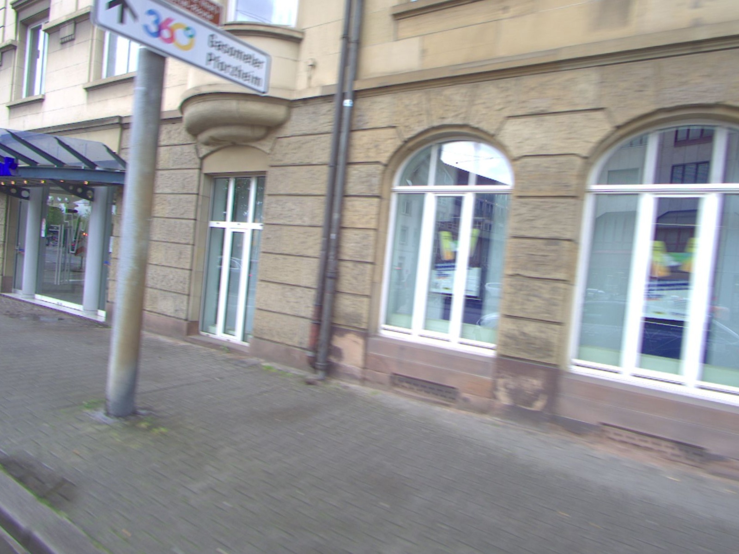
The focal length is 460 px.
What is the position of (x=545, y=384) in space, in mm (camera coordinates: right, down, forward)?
(1666, 980, 4232)

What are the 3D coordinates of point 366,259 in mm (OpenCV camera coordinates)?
(-35, -202, 5462)

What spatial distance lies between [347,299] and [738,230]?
3999 mm

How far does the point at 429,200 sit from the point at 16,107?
1121 centimetres

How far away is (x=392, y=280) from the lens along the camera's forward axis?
5.63 meters

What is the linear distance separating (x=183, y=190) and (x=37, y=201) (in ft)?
18.6

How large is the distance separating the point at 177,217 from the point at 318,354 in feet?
11.7

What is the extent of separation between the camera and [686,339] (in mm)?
4195

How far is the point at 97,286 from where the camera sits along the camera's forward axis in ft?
30.4

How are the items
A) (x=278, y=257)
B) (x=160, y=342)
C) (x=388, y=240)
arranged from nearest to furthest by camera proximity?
(x=388, y=240), (x=278, y=257), (x=160, y=342)

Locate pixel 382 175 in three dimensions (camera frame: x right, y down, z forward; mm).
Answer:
(153, -1152, 5394)

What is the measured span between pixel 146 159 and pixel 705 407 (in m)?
4.99

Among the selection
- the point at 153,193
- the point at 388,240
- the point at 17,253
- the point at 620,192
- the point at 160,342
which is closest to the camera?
the point at 153,193

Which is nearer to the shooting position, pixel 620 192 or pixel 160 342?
pixel 620 192

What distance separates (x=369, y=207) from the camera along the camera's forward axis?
17.9 ft

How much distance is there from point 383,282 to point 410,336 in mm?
703

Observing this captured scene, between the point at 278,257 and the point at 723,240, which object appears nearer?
the point at 723,240

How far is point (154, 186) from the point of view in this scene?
3873 millimetres

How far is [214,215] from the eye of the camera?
24.7 feet

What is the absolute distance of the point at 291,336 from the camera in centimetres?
605

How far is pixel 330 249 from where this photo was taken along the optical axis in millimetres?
5741

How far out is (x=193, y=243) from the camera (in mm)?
7306

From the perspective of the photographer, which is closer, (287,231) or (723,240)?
(723,240)
